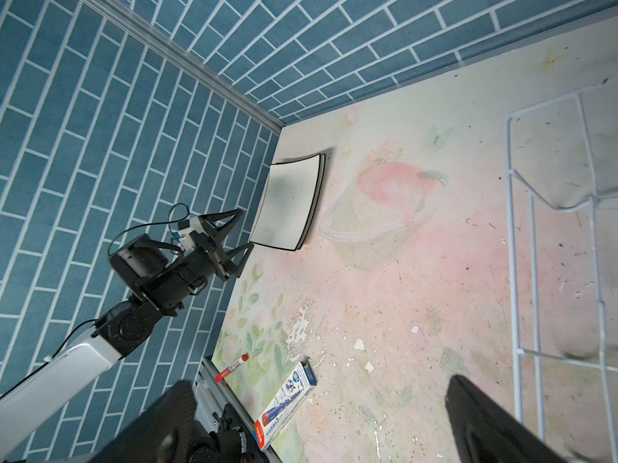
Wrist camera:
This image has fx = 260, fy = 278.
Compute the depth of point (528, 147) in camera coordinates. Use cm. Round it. around 33 cm
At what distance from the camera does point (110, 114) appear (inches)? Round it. around 25 in
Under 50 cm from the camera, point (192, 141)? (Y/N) N
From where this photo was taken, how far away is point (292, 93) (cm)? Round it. around 71 cm
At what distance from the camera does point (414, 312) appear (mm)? around 373 mm
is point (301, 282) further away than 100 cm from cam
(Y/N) N
